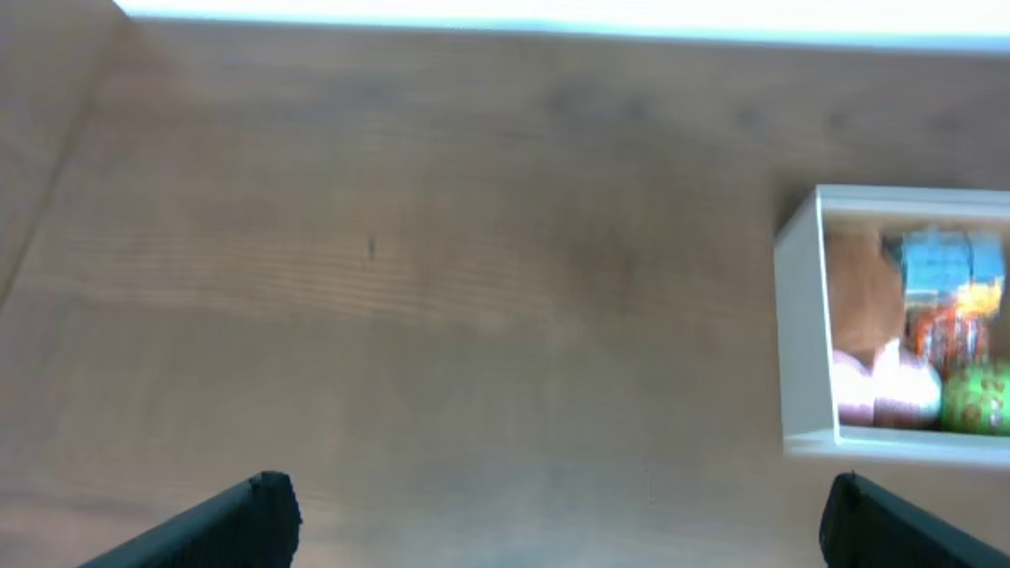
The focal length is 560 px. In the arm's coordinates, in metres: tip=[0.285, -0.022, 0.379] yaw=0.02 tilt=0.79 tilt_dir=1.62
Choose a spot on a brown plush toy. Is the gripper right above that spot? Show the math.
Brown plush toy: at (862, 273)
Spot straight below the gripper: (559, 501)
Offset right in the image ~ 0.233 m
Offset up in the image ~ 0.165 m
Image right, in the arm's axes = (cos(yaw), sin(yaw)) = (cos(0.02), sin(0.02)) = (1.000, 0.020)
Image up, in the arm's axes = (-sin(yaw), cos(yaw)) = (-0.020, 1.000)
Move = offset right * image right + offset up * image up = 0.233 * (1.000, 0.020) + 0.165 * (-0.020, 1.000) = (0.230, 0.170) m
New position = tip + move = (0.285, -0.022) + (0.230, 0.170) = (0.515, 0.148) m
Distance to move = sqrt(0.230**2 + 0.170**2) = 0.286 m
Lined up (within 0.02 m)? 0.286 >= 0.02, so no
